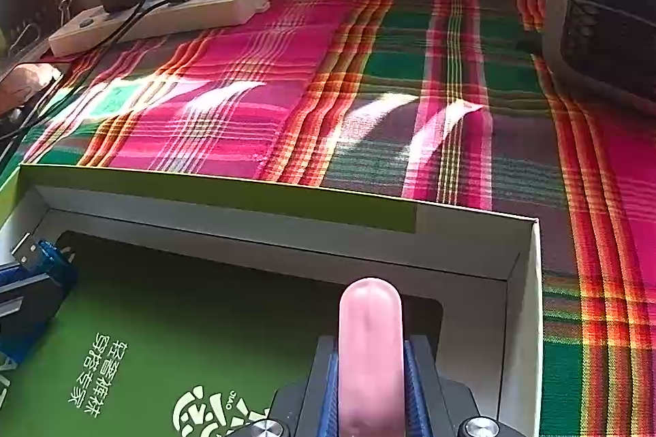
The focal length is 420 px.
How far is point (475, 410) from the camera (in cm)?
8.6
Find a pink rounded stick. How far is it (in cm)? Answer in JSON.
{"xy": [372, 333], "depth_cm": 11.3}
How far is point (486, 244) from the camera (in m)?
0.13
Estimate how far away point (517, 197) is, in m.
0.18
